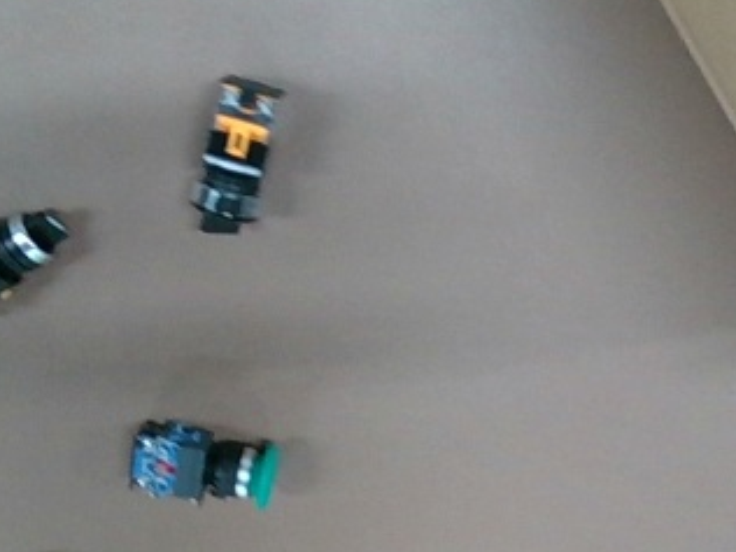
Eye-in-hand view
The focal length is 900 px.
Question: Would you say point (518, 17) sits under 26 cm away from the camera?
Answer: no

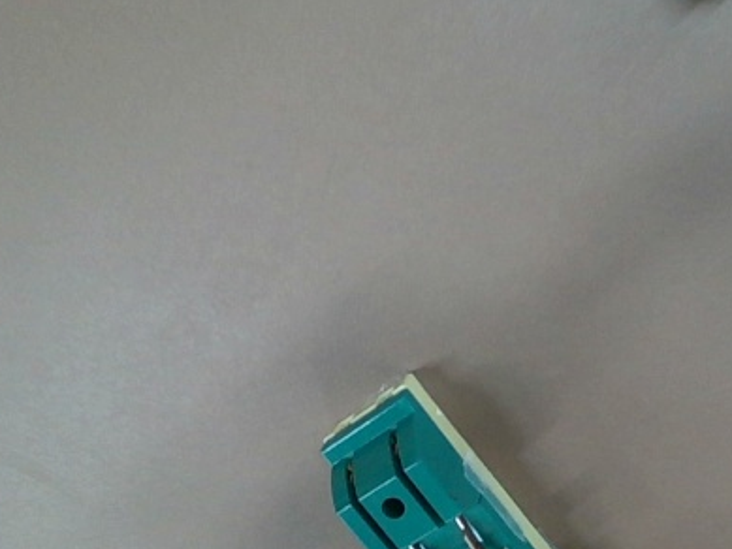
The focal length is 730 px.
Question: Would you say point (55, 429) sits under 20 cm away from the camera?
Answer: no

